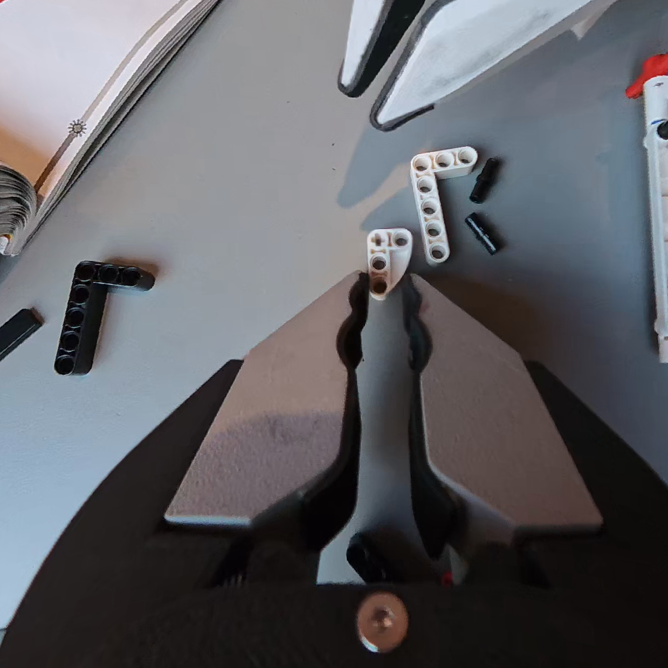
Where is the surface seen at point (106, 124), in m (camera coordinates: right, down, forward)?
(-0.082, -0.078, 0.171)

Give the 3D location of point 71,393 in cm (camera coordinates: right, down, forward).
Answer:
(-8.9, 2.0, 16.4)

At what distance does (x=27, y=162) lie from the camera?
0.17 m

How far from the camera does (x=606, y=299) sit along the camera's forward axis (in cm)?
14.2

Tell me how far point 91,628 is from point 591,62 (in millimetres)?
208

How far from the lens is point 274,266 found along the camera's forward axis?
0.522ft

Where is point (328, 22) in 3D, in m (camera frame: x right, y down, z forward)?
(-0.001, -0.120, 0.165)

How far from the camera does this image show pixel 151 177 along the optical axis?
168mm

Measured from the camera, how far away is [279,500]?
0.07m

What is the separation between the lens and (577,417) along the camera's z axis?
7.7 centimetres

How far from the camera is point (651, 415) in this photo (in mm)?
136

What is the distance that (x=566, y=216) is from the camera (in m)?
0.15

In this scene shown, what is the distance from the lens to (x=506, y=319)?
14.6 centimetres

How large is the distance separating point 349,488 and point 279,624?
1.09 inches

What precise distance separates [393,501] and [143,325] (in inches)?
4.18
